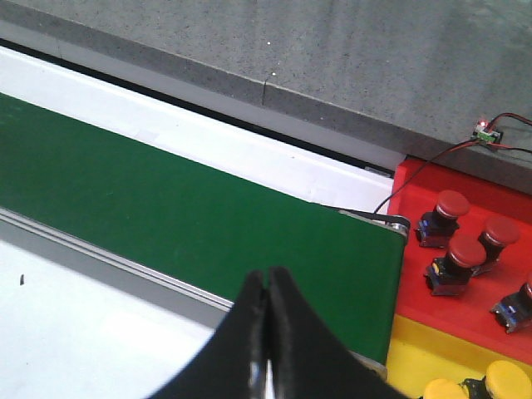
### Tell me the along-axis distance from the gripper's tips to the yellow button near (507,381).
~7 in

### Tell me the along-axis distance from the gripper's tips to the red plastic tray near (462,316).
~11 in

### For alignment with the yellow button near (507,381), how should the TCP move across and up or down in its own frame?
right: 8 in, down: 8 in

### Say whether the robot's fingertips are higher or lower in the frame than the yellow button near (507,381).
higher

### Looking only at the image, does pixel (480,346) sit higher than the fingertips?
no

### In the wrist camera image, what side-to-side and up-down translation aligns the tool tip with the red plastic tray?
right: 9 in, down: 9 in

